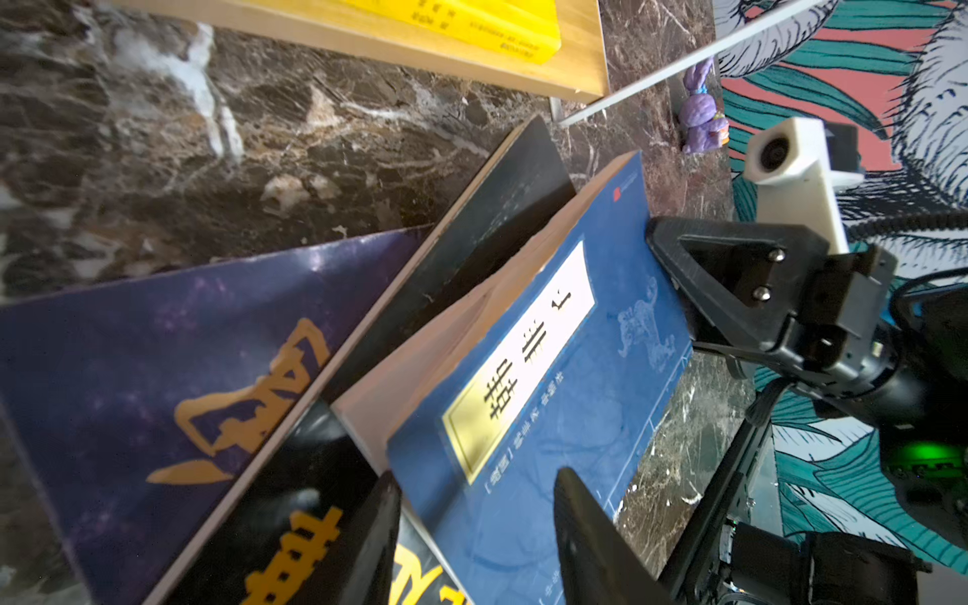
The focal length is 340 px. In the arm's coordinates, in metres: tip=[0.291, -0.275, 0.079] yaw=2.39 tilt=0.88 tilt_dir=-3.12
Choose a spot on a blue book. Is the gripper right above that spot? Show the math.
Blue book: pixel (156, 372)
Spot straight below the gripper: (460, 477)
Gap right in the picture ≈ -0.069 m
Gap up in the picture ≈ 0.031 m
Picture right, in the arm's axes = (cos(yaw), sin(yaw)) = (cos(2.39), sin(2.39)) = (-0.731, 0.683)
Picture up, in the arm's axes = (-sin(yaw), cos(yaw)) = (-0.683, -0.731)
Move = gap right × picture right + gap up × picture up = -0.069 × (-0.731, 0.683) + 0.031 × (-0.683, -0.731) = (0.029, -0.070) m
Target = tip + move = (0.291, -0.275) + (0.029, -0.070) = (0.320, -0.345) m
Distance to move = √(0.029² + (-0.070)²) = 0.076 m
Lined up (within 0.02 m)? 0.076 ≥ 0.02, so no
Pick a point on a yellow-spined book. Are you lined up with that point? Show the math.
Yellow-spined book: pixel (512, 28)
Spot straight below the gripper: (460, 477)
Gap right in the picture ≈ 0.026 m
Gap up in the picture ≈ 0.151 m
Picture right, in the arm's axes = (cos(yaw), sin(yaw)) = (cos(2.39), sin(2.39)) = (-0.731, 0.683)
Picture up, in the arm's axes = (-sin(yaw), cos(yaw)) = (-0.683, -0.731)
Move = gap right × picture right + gap up × picture up = 0.026 × (-0.731, 0.683) + 0.151 × (-0.683, -0.731) = (-0.122, -0.093) m
Target = tip + move = (0.291, -0.275) + (-0.122, -0.093) = (0.169, -0.368) m
Distance to move = √((-0.122)² + (-0.093)²) = 0.153 m
Lined up (within 0.02 m)? 0.153 ≥ 0.02, so no
